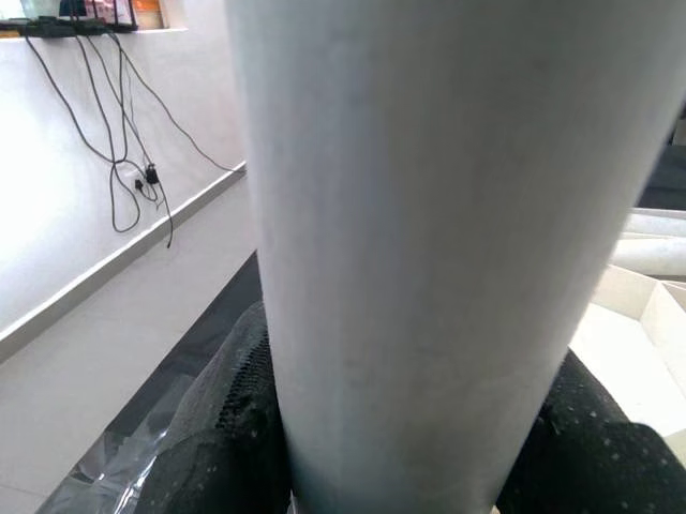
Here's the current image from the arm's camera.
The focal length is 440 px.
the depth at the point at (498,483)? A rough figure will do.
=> about 0.07 m
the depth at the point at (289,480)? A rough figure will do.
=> about 0.07 m
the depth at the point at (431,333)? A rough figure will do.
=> about 0.06 m
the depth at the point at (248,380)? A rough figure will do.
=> about 0.06 m
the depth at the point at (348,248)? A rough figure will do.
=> about 0.05 m
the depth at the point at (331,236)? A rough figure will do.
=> about 0.05 m
